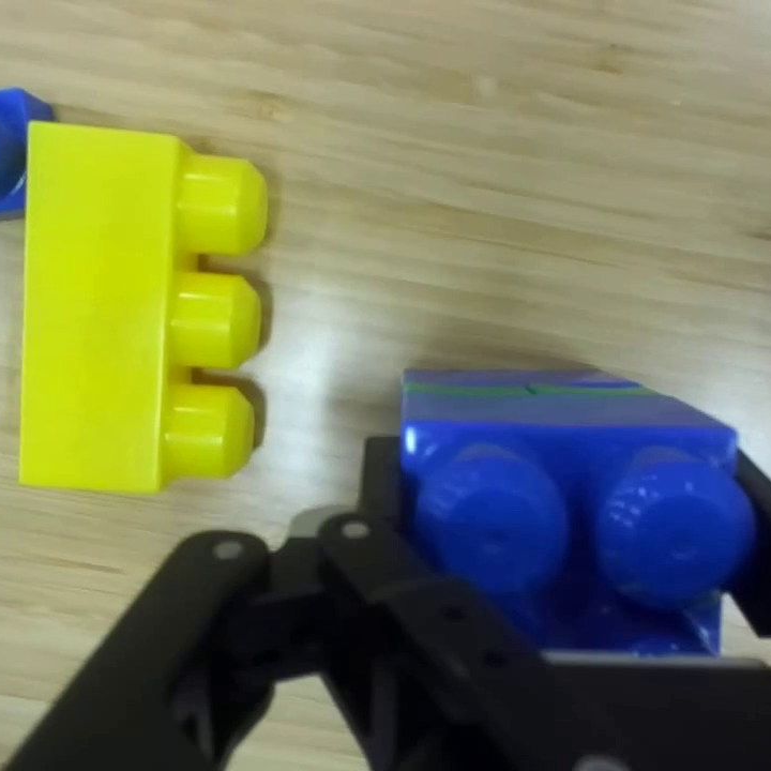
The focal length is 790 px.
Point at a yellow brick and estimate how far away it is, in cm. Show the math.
Pixel: (95, 310)
Opposite edges: (139, 492), (150, 134)
Size in pixels = √((150 − 139)² + (492 − 134)²) = 358 px
Physical size ≈ 9.6 cm
Distance = focal length × physical size / size in pixels = 790 × 9.6 / 358 = 21.2 cm
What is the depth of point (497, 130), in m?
0.23
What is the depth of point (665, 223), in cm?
23.9
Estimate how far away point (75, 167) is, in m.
0.20
